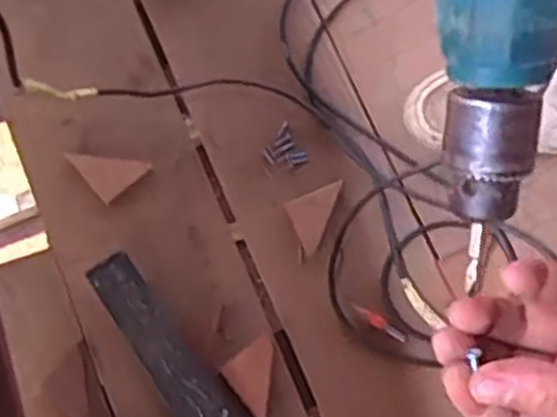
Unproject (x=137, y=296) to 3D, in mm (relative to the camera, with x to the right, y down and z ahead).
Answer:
(-151, 94, 867)

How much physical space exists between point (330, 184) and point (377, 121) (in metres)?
0.091

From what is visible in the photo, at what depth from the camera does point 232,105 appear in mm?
895

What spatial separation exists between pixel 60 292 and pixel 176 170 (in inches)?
7.33

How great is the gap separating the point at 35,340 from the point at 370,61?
19.22 inches

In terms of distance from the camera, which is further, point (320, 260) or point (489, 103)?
point (320, 260)

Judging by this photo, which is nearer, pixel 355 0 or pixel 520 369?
pixel 520 369

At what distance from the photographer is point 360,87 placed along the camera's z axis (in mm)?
933

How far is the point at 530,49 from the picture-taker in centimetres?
27.2

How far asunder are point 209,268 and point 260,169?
0.125m

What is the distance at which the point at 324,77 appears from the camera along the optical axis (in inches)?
36.93

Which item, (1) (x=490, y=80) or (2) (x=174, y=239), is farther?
(2) (x=174, y=239)

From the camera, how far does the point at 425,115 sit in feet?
2.948

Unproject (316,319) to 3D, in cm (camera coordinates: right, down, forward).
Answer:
(4.1, 12.1, 88.3)

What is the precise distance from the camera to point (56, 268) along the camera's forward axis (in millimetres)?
881

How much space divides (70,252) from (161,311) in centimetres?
11.8

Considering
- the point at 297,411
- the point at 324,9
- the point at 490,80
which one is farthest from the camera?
the point at 324,9

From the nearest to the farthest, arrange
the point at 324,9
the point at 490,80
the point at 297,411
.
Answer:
the point at 490,80
the point at 297,411
the point at 324,9

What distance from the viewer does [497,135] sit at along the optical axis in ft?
0.938

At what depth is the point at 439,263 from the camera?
89.6 cm

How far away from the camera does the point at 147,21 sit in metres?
0.954

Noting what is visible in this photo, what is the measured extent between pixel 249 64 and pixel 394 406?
0.409 meters

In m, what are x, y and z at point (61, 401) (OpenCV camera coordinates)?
(-0.228, 0.203, 0.844)
